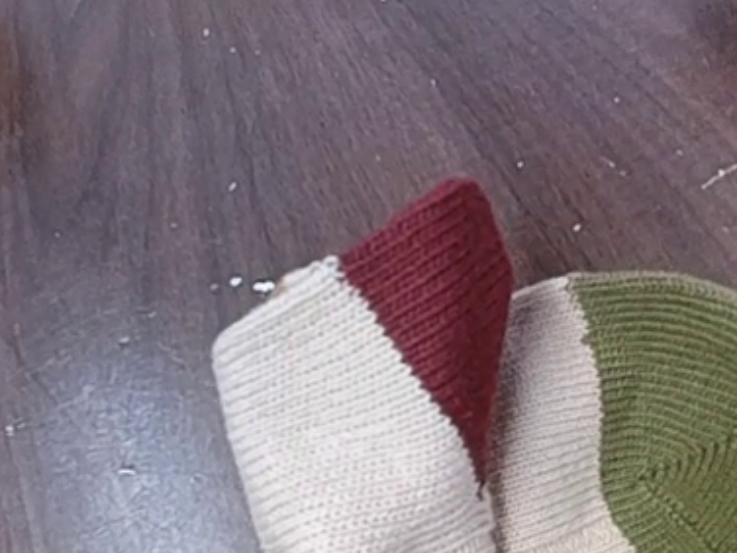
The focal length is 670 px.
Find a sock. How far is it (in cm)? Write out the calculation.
Pixel: (359, 377)
Edge pixels: (233, 452), (488, 447)
Apparent size = sqrt((488 - 233)^2 + (452 - 447)^2) = 255 px
True size ≈ 3.7 cm
Depth = focal length * true size / apparent size = 670 * 3.7 / 255 = 9.7 cm
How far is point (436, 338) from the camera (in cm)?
9.3
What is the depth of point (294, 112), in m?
0.18
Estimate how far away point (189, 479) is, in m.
0.13
